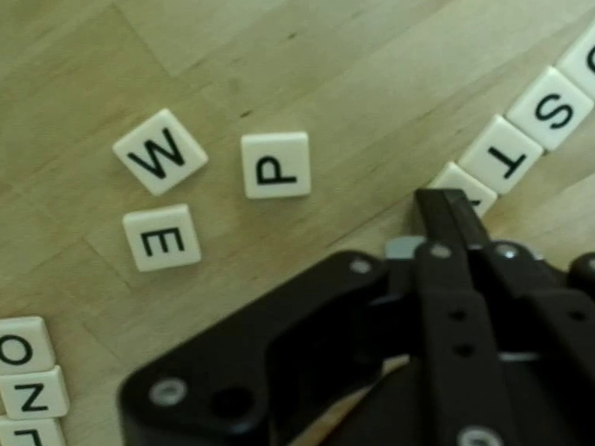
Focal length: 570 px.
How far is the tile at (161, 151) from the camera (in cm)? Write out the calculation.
Real span ≈ 2.0 cm
Endpoints: (132, 173), (190, 132)
Apparent span = √((190 - 132)² + (173 - 132)²) = 71 px
Depth = focal length · real span / apparent span = 570 · 2.0 / 71 = 16.1 cm
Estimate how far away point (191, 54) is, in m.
0.149
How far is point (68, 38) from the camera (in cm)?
14.5
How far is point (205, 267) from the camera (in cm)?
17.5
